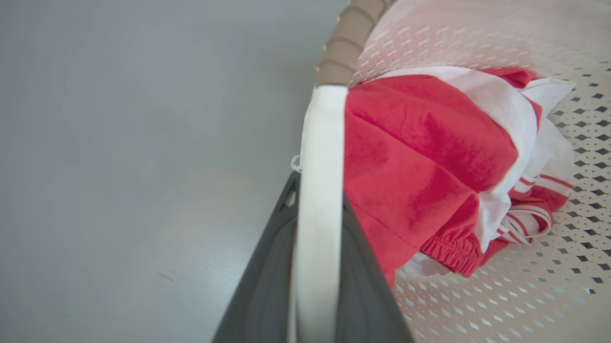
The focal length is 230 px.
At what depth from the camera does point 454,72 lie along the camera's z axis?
0.16m

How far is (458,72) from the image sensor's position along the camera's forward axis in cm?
16.4

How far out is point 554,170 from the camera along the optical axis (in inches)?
8.19

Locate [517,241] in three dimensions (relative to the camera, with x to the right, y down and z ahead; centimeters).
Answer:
(20.8, 7.7, 21.7)

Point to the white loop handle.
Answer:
(322,143)

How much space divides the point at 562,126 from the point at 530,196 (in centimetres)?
7.2

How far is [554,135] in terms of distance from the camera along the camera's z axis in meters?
0.20

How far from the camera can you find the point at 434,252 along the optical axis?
0.15 metres

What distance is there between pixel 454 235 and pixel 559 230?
158 millimetres

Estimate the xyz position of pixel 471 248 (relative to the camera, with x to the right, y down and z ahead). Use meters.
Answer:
(0.119, 0.062, 0.161)

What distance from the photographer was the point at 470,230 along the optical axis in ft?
0.49

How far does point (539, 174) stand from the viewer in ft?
0.69

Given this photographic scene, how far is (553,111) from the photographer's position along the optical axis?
0.662 ft
